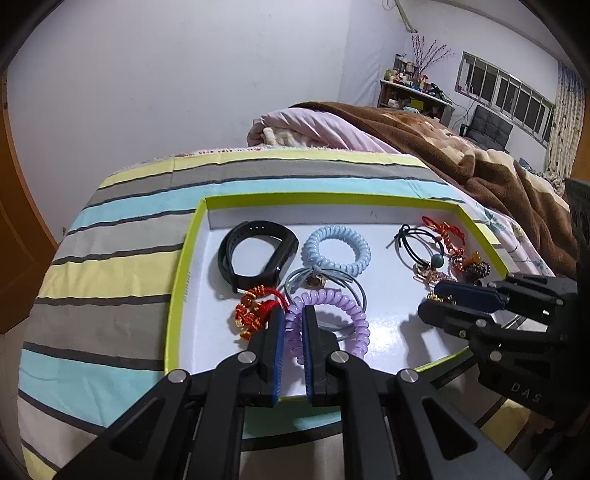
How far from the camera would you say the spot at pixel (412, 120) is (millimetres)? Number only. 740
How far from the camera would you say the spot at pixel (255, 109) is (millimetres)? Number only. 1118
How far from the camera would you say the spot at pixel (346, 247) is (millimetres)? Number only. 188
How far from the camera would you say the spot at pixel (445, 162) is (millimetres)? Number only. 498
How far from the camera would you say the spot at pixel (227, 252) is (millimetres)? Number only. 152
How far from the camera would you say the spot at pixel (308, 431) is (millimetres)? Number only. 94
